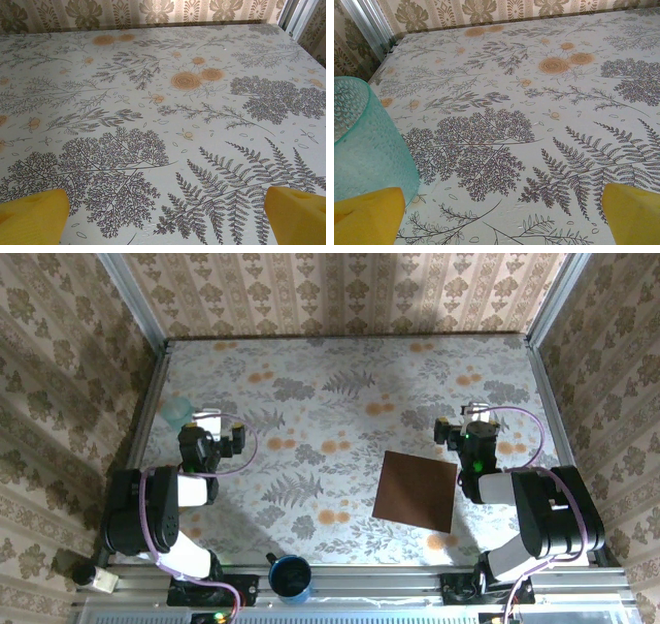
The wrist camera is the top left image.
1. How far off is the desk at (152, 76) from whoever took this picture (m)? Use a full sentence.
Relative to the camera, the desk at (152, 76) sits at a depth of 0.284 m.
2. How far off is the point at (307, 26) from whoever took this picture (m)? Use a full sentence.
Relative to the camera, the point at (307, 26) sits at a depth of 0.400 m.
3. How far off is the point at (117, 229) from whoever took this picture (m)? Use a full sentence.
Relative to the camera, the point at (117, 229) sits at a depth of 0.154 m.
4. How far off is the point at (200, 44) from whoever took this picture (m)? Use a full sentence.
Relative to the camera, the point at (200, 44) sits at a depth of 0.346 m.
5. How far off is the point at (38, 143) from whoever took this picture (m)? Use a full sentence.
Relative to the camera, the point at (38, 143) sits at a depth of 0.208 m.
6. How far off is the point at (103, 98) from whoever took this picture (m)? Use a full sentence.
Relative to the camera, the point at (103, 98) sits at a depth of 0.253 m.
